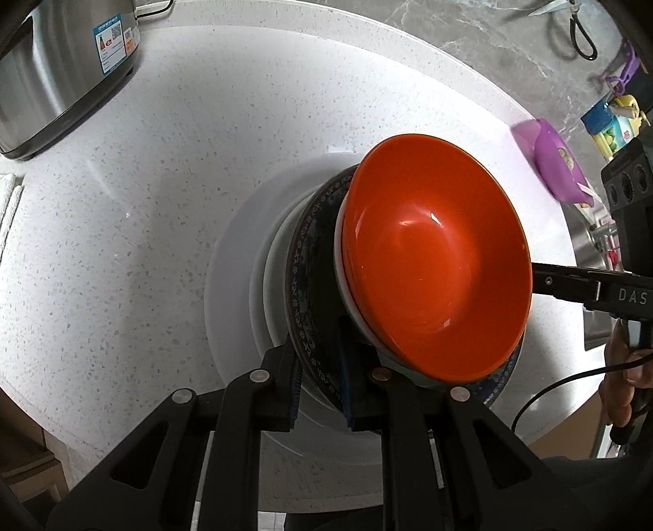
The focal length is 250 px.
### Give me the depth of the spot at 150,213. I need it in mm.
140 mm

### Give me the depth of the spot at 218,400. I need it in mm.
69 mm

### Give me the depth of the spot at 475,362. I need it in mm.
93 mm

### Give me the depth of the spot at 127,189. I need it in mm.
139 mm

